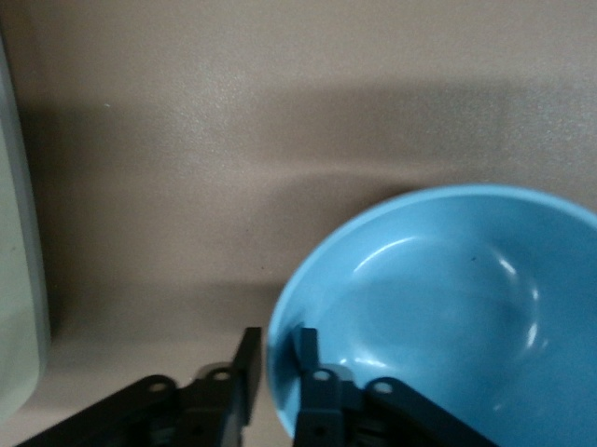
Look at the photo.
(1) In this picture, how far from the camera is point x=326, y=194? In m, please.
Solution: Approximately 0.162 meters.
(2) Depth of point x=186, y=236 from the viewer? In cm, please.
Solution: About 17.0 centimeters.
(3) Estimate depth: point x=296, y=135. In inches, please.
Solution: I'd say 6.1 inches.
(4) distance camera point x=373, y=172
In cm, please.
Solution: Close to 15.9 centimeters.
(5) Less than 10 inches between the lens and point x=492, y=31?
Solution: Yes
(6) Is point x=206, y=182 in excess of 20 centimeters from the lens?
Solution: No
